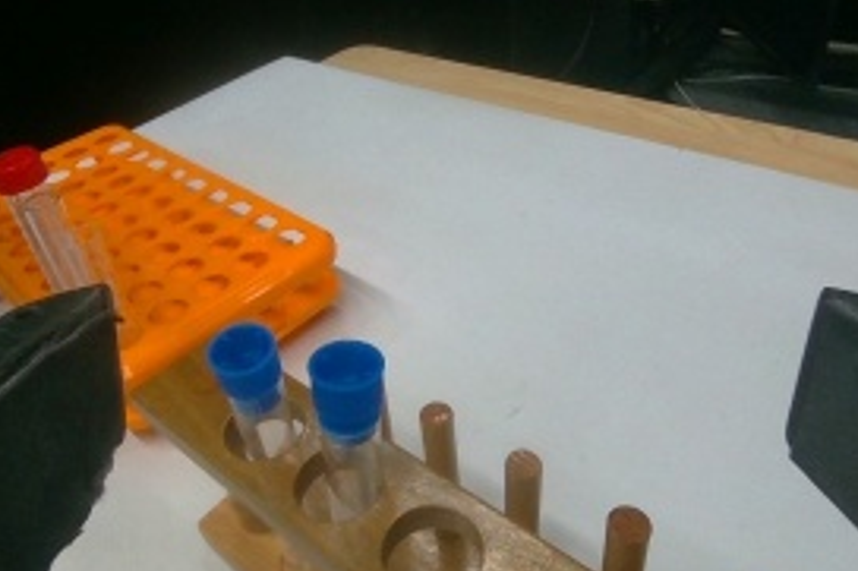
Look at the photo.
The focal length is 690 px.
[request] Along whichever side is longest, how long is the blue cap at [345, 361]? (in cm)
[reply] 2.1 centimeters end to end.
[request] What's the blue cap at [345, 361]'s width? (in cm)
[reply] Around 1.4 centimeters, I'd say.
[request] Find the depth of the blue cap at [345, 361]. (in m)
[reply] It's 0.148 meters away.
